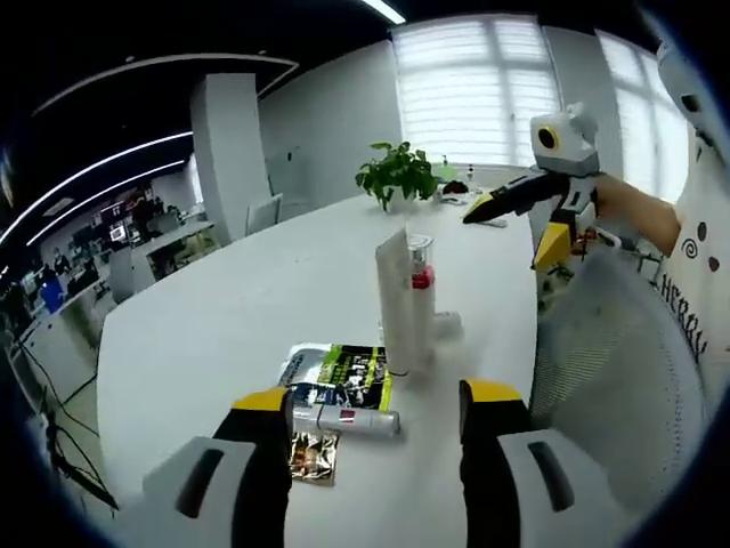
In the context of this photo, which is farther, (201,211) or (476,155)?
(201,211)

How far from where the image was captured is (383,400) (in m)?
0.256

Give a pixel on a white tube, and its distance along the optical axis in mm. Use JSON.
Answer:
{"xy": [397, 299], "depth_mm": 206}

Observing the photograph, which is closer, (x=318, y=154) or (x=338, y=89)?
(x=338, y=89)

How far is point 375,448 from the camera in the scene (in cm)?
20.1

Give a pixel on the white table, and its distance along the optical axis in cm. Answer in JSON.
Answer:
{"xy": [228, 320], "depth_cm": 43.7}

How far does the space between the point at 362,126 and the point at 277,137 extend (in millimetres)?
1540

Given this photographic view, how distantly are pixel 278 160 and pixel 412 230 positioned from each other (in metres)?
3.347

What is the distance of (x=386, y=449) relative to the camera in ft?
0.653

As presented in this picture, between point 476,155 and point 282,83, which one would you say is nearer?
point 476,155

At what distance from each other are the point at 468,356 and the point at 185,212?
6162 mm

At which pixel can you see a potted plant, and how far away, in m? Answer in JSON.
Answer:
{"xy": [397, 171], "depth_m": 0.959}

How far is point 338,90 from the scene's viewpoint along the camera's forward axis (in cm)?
239.9

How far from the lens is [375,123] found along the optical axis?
2.402m

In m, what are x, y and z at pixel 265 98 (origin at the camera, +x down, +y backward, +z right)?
(-2.924, -2.967, -1.761)

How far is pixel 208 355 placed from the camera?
13.38 inches

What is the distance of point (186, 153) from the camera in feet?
13.659

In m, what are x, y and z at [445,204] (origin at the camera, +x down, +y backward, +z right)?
(-0.358, -1.181, 0.391)

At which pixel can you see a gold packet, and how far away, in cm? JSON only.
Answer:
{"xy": [313, 454], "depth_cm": 19.4}

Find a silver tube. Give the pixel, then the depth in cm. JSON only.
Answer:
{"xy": [351, 420], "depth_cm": 20.9}

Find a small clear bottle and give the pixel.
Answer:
(446, 325)

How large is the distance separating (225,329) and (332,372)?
0.861 ft

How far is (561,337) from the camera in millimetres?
251
